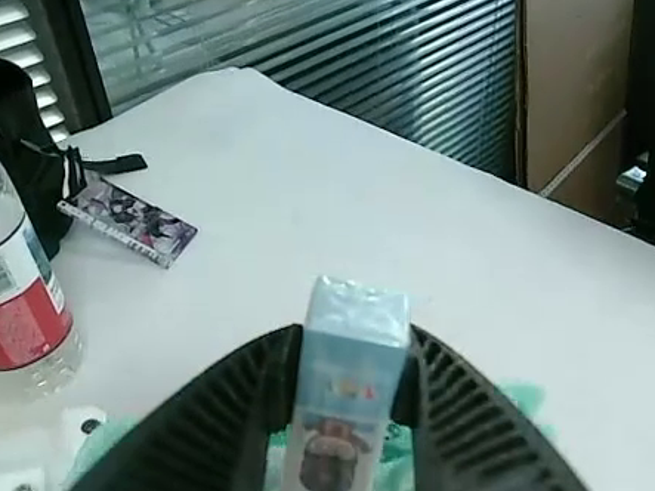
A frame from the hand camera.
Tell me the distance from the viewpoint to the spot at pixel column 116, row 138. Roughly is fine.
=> about 0.66 m
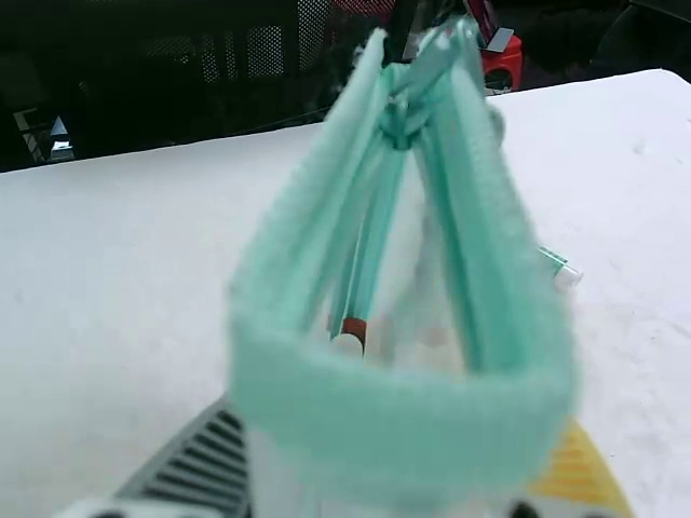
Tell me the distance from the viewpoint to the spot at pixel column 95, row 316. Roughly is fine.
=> about 0.31 m
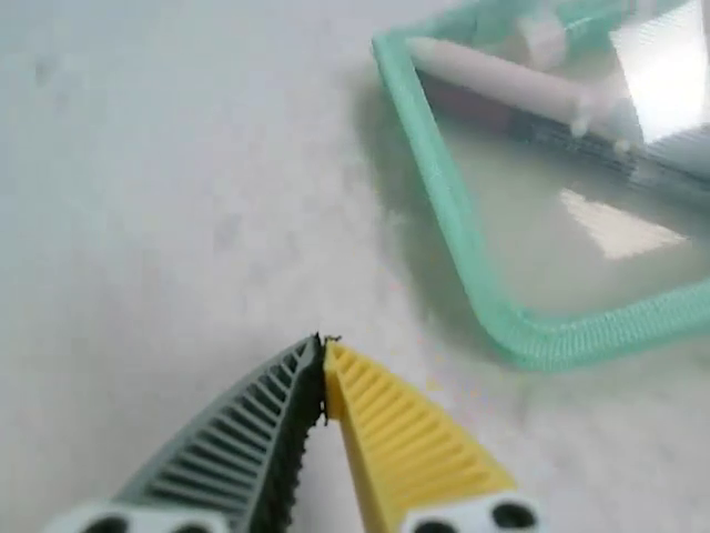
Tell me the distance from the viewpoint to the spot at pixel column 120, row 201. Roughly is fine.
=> about 0.24 m
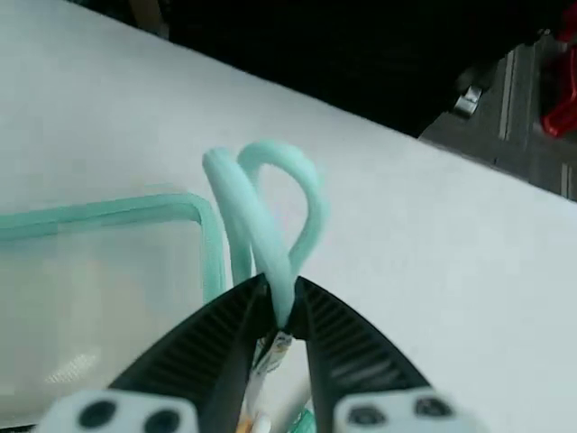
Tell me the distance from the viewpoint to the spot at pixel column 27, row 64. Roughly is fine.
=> about 0.31 m
